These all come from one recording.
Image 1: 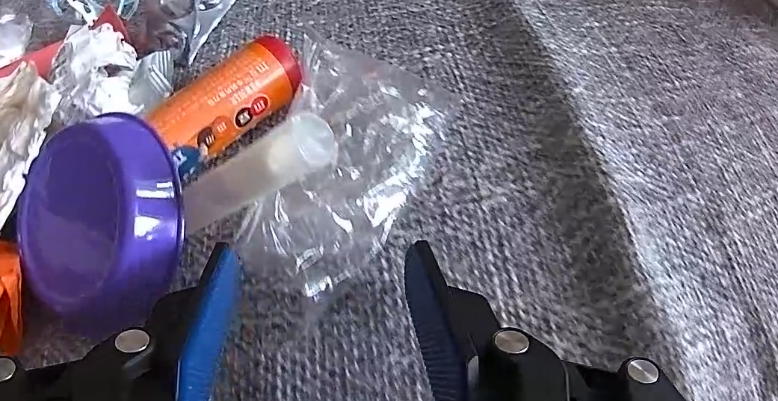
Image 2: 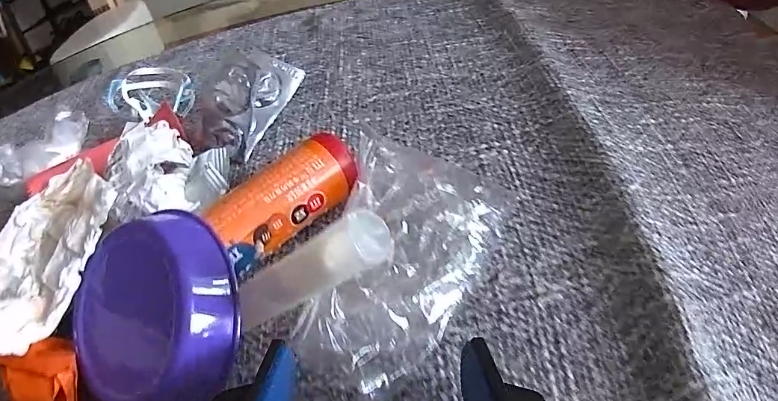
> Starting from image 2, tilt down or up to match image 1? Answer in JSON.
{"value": "down"}
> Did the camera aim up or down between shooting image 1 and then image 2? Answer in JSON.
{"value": "up"}
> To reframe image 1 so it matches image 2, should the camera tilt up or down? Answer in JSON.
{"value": "up"}
